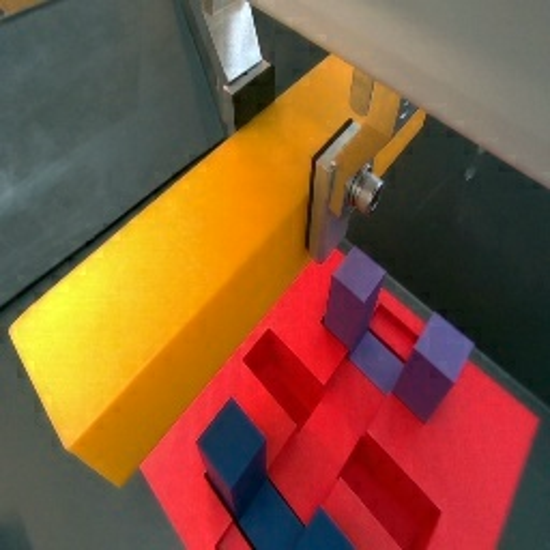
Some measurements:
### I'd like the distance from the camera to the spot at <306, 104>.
about 14.3cm

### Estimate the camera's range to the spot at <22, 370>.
about 33.7cm

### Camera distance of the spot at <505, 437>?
about 25.2cm

